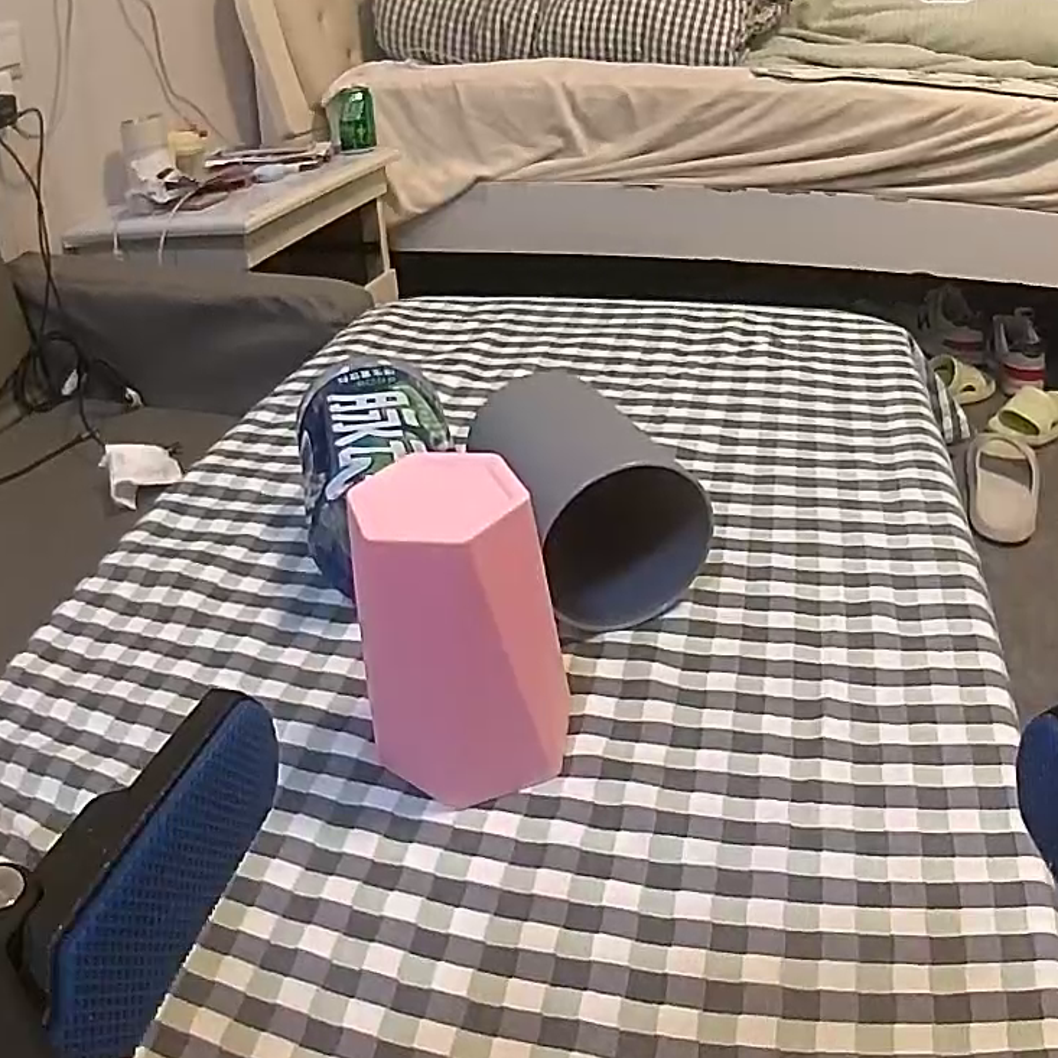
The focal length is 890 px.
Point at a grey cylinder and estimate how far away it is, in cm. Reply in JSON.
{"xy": [624, 520], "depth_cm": 37.3}
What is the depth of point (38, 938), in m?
0.053
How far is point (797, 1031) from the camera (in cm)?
19.0
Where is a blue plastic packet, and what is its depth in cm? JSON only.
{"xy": [367, 416], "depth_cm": 35.3}
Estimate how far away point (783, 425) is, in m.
0.483
